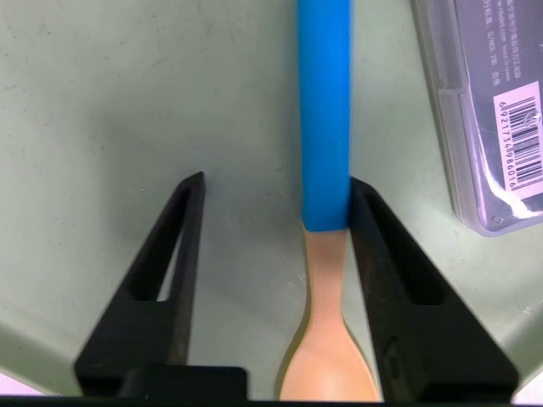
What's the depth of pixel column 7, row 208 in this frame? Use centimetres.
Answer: 11.9 centimetres
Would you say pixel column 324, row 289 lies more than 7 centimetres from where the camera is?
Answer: Yes
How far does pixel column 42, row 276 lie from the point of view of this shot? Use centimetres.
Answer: 12.7 centimetres
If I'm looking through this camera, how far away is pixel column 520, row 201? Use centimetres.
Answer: 11.8 centimetres
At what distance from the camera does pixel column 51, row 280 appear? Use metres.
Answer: 0.128 metres
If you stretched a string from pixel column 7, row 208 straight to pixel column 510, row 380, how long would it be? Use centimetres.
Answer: 14.6 centimetres
